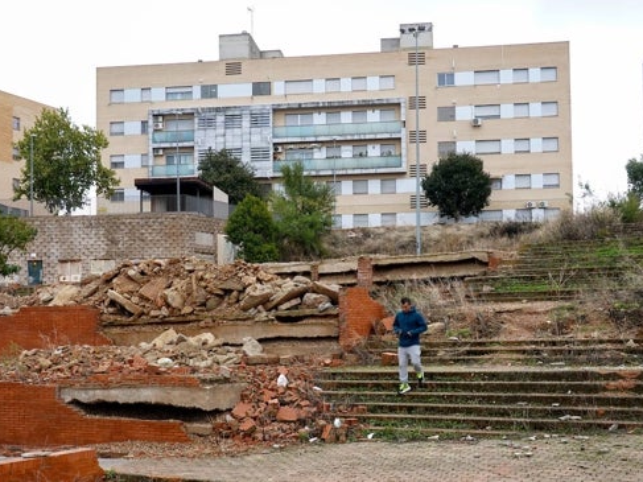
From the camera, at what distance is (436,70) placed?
5642 centimetres

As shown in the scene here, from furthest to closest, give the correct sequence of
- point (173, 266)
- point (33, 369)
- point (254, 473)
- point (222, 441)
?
point (173, 266) → point (33, 369) → point (222, 441) → point (254, 473)

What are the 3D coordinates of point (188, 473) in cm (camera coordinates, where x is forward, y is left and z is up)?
(1060, 158, -275)

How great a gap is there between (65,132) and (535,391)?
40.6 meters

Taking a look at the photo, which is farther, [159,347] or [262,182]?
[262,182]

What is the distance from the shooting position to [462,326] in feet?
59.2

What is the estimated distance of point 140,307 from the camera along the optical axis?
778 inches

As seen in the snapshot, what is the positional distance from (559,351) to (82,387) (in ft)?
26.4

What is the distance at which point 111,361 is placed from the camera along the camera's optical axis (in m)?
15.5

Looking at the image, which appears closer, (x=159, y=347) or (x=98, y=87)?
(x=159, y=347)

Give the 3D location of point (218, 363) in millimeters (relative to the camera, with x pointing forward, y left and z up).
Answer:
(15479, 1775, -2117)

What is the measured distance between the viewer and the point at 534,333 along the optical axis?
1725cm

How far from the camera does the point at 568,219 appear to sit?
3053 centimetres

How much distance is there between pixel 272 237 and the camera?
38175 millimetres

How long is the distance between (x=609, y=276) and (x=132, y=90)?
4382cm

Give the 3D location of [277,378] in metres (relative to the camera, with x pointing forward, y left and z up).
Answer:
(14.56, 0.71, -2.22)

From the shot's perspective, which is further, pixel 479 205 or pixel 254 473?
pixel 479 205

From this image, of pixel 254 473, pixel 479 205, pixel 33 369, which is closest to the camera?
pixel 254 473

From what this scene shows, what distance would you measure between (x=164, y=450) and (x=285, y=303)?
612cm

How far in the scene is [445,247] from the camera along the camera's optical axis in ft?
134

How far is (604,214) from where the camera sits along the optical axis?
30.5m

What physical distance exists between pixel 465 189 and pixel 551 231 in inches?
806

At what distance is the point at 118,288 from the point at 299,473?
11.1m
